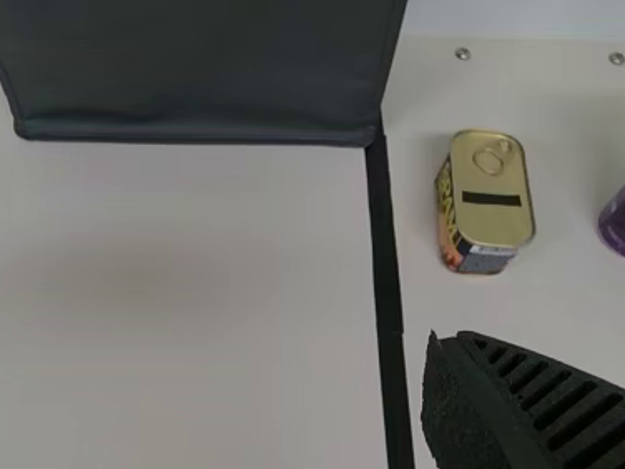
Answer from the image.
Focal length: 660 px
Side to side, the width of the Spam can @ (x=481, y=185) is about 7 cm.
